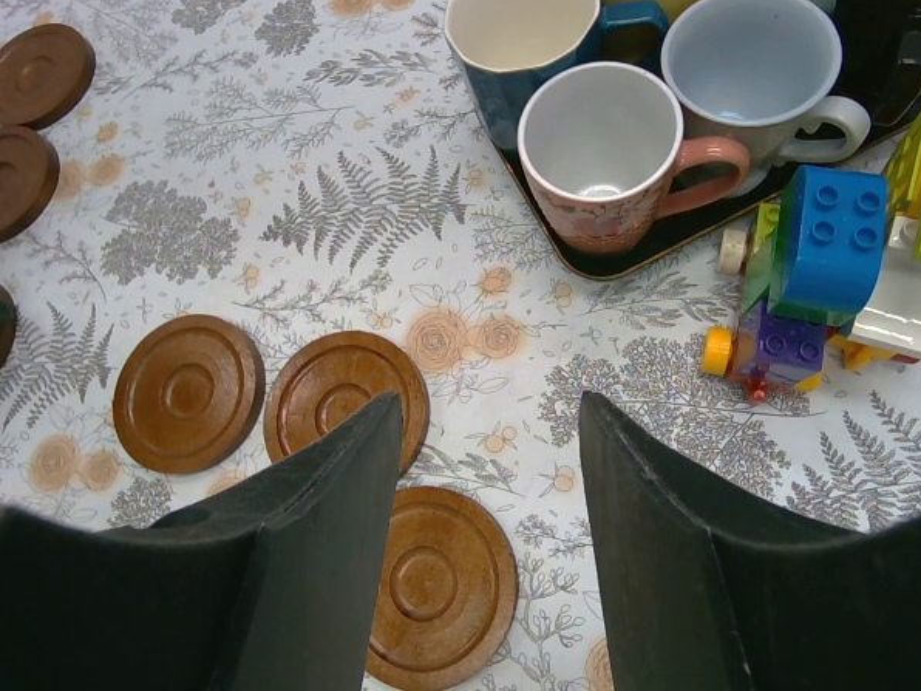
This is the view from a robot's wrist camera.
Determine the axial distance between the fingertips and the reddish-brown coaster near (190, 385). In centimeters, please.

About 15.4 centimeters.

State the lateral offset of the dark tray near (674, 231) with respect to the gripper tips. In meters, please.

0.108 meters to the right.

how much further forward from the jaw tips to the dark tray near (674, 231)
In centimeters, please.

About 19.6 centimeters.

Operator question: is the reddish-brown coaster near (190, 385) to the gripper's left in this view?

Yes.

